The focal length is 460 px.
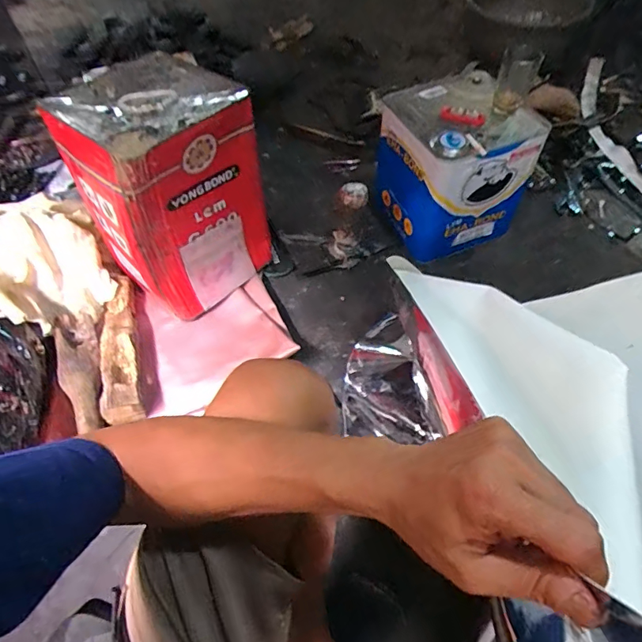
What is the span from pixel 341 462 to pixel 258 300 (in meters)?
0.64

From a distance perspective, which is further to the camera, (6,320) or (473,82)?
(473,82)

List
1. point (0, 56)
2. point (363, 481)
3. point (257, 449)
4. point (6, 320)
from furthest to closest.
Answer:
point (0, 56) > point (6, 320) > point (257, 449) > point (363, 481)

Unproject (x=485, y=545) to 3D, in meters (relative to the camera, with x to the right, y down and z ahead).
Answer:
(0.085, 0.116, 0.236)

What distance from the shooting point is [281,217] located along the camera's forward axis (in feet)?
3.07

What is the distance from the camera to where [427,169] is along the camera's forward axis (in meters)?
0.83

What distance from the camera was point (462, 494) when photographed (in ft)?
0.75

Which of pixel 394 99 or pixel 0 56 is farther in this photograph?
pixel 0 56

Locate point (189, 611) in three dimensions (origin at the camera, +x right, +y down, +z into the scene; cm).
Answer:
(-11.1, 24.6, 38.7)

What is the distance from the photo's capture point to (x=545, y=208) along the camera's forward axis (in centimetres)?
105.0

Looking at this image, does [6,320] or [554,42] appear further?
[554,42]

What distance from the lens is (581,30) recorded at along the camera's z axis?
1490mm

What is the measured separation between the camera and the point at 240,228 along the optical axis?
0.86m

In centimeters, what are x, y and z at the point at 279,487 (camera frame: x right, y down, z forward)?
(-2.8, 11.1, 30.5)

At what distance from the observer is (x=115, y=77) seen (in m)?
0.80

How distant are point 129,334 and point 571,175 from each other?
105.1 centimetres

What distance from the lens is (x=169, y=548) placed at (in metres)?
0.39

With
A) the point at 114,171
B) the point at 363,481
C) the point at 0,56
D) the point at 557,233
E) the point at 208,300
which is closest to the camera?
the point at 363,481

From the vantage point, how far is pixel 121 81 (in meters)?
0.80

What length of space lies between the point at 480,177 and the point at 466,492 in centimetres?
71.8

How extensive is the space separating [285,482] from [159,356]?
56.7cm

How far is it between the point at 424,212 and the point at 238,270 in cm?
38.8

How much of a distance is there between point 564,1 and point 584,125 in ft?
1.89
